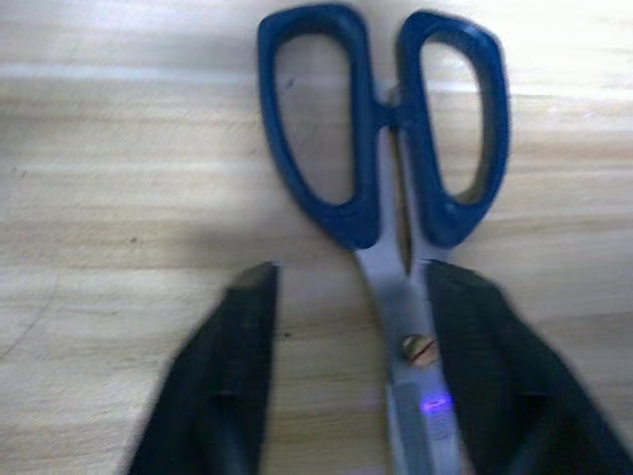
the depth at point 367,95? Report lengths in mm. Just the number. -> 121
Distance, point 405,142 to point 467,166? Report lengths in mm. Just the number. -> 26
Next, the distance between point 569,30 and point 367,95. Report lengths in mm. Just the number. -> 99
Work out how far point 54,270 is from the camera's viewpoint. Report lengths in mm. Just the number. -> 107
